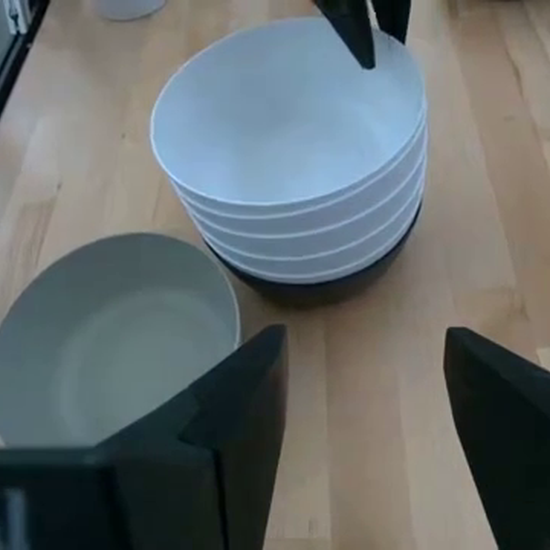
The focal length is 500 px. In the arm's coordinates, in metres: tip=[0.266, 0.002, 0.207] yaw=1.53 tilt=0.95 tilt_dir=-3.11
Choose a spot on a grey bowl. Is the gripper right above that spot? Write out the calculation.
Grey bowl: at (109, 344)
Going straight down, the gripper lands at: (372, 511)
Error right in the picture: about -0.181 m
Error up in the picture: about 0.109 m
Picture right, in the arm's axes = (cos(yaw), sin(yaw)) = (cos(1.53), sin(1.53)) = (0.041, 0.999)
Picture up, in the arm's axes = (-sin(yaw), cos(yaw)) = (-0.999, 0.041)
Move = error right * picture right + error up * picture up = -0.181 * (0.041, 0.999) + 0.109 * (-0.999, 0.041) = (-0.116, -0.176) m
Target = tip + move = (0.266, 0.002) + (-0.116, -0.176) = (0.150, -0.174) m
Distance to move = sqrt((-0.116)^2 + (-0.176)^2) = 0.211 m
Lined up (within 0.02 m)? 0.211 >= 0.02, so no
